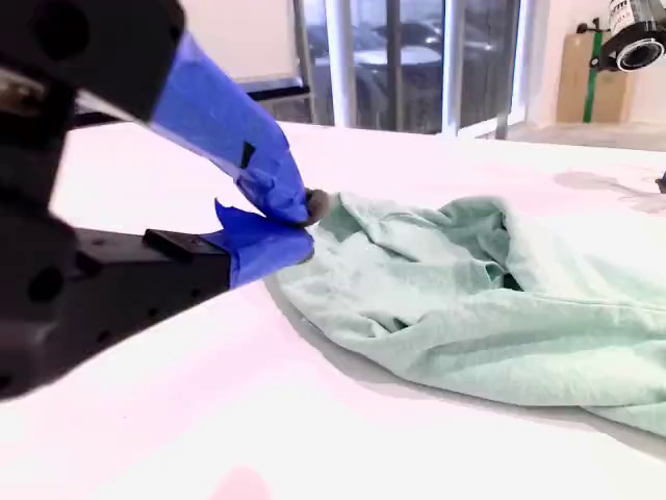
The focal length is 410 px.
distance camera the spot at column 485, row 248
17.5 cm
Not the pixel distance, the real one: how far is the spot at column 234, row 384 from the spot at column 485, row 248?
11.5 cm
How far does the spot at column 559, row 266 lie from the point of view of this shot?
15.0 cm
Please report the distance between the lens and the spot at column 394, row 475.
9.2 cm
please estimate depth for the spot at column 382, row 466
9.4 cm
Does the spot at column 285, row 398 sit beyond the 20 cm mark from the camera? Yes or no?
no
